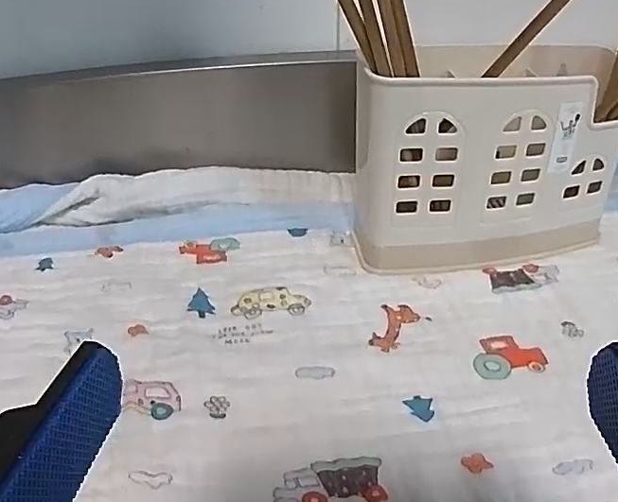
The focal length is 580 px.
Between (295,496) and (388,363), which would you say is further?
(388,363)

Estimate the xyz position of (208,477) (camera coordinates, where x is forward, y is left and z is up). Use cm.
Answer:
(27.2, 5.1, -11.3)

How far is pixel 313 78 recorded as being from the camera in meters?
0.443

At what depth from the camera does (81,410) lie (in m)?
0.097

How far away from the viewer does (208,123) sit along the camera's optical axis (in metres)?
0.455

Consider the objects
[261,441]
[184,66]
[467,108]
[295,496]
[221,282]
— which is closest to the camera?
[295,496]

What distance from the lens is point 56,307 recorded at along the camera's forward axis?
0.374 metres

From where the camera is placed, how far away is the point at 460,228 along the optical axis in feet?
1.267

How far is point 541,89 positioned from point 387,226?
13.4cm

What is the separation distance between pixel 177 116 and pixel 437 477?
32.9cm

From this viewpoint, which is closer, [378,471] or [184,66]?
[378,471]

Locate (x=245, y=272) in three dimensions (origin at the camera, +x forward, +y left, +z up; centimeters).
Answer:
(40.5, 4.4, -1.5)

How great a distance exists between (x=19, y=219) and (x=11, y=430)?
0.415m

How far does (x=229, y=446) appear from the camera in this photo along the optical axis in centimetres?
28.9

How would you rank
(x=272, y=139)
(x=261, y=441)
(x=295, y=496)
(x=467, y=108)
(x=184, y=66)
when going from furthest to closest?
(x=272, y=139), (x=184, y=66), (x=467, y=108), (x=261, y=441), (x=295, y=496)

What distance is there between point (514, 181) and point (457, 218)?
0.046m

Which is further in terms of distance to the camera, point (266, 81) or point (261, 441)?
point (266, 81)

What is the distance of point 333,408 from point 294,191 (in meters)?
0.213

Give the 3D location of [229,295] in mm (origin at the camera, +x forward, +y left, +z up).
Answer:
(387, 53, -30)

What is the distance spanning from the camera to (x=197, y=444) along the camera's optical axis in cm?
29.0

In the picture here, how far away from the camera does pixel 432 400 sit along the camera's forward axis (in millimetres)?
311

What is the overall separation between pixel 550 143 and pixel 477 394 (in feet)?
0.555

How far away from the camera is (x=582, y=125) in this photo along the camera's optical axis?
1.145 feet
